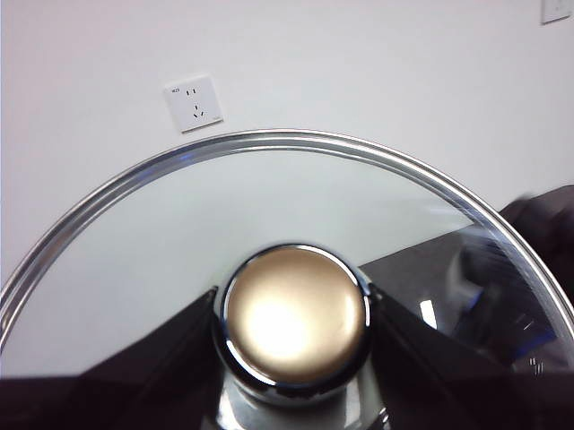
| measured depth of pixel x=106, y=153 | 71 cm. |
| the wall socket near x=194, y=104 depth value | 69 cm. |
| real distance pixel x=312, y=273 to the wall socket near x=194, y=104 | 64 cm. |
